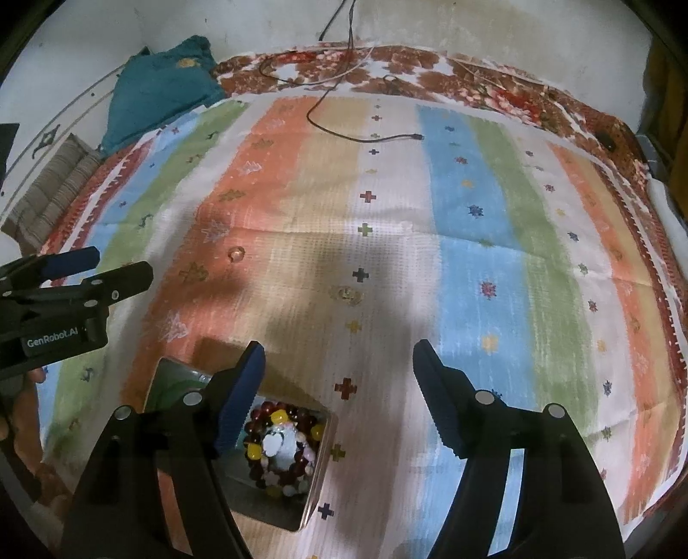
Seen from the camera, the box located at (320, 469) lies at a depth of 171 millimetres.
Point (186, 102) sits 501 millimetres from the camera.
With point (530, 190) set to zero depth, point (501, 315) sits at -99 millimetres.
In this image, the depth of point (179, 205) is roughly 326 millimetres.
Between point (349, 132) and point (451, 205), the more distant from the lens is point (349, 132).
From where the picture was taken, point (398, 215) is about 301 millimetres away.
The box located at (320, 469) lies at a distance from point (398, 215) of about 274 millimetres.
